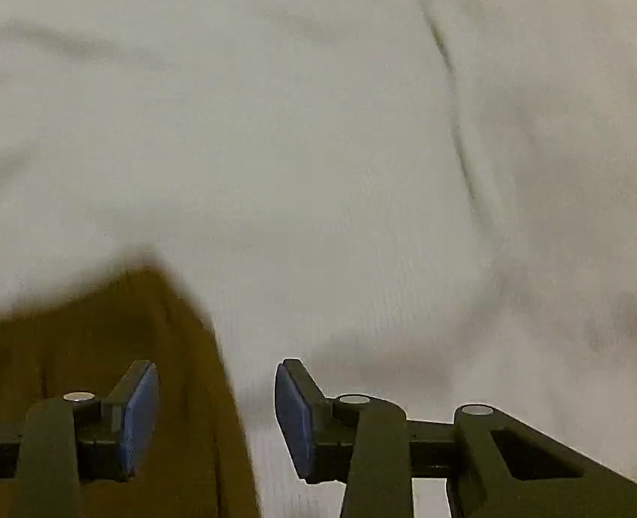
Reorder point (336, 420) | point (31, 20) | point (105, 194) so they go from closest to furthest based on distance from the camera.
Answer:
point (336, 420), point (105, 194), point (31, 20)

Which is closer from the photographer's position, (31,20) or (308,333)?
(308,333)

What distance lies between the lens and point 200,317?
0.860 ft

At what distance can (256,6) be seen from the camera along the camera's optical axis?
41.2 cm

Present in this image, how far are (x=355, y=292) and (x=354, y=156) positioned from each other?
91 mm

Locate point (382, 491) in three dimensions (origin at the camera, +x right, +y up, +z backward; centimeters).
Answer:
(0.9, -3.0, -6.9)

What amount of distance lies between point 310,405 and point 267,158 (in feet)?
0.78

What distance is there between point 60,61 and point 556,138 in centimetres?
35.4

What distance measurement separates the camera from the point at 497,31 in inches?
14.68

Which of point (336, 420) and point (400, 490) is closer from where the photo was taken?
point (400, 490)

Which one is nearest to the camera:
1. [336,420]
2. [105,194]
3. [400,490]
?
[400,490]

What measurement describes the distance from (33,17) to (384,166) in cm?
32.9

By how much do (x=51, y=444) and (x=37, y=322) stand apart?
0.673ft

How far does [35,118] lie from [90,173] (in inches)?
3.05

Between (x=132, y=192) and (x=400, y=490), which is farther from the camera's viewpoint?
(x=132, y=192)

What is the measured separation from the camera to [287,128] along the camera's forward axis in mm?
337

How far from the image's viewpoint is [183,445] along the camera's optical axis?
0.22 meters

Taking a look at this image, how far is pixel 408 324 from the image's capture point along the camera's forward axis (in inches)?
10.66

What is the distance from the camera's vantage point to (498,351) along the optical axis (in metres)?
0.27

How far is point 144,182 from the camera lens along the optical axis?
311mm

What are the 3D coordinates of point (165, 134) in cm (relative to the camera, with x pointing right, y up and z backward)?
(-9.3, 7.8, -33.3)

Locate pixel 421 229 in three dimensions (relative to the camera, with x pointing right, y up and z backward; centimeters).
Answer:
(5.6, 1.5, -29.9)

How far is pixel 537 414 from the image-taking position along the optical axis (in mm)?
252
